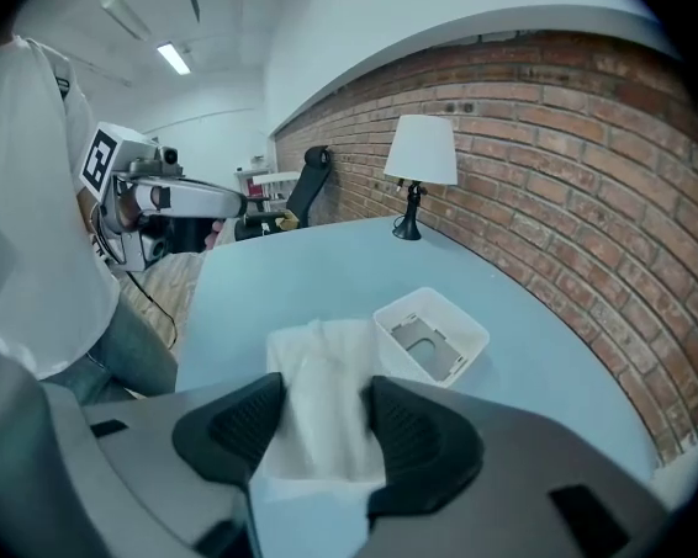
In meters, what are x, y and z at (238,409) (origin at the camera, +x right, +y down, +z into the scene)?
(-0.040, 0.048, 0.052)

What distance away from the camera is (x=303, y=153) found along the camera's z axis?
1831 millimetres

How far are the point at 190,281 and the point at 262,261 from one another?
1.691m

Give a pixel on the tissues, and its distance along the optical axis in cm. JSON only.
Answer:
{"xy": [318, 347], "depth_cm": 10.2}

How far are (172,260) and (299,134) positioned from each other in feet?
7.293

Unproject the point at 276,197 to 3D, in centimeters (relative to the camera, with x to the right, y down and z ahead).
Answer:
(-84.4, -98.4, 203.1)

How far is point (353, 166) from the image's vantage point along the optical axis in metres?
1.078

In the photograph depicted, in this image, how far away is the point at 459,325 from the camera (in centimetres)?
26.2

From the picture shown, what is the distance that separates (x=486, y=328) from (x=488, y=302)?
0.088m

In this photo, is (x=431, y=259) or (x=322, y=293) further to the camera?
(x=431, y=259)

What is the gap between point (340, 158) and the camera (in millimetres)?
1175

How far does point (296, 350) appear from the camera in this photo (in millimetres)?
104

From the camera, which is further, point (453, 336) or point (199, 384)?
point (453, 336)

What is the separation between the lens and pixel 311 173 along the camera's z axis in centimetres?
134.5

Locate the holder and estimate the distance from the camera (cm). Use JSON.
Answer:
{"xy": [433, 335], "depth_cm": 29.4}

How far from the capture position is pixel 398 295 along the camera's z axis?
38.2 centimetres

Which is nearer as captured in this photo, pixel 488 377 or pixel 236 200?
pixel 236 200

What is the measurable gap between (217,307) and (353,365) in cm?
35.1

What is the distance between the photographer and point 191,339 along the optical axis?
0.835ft
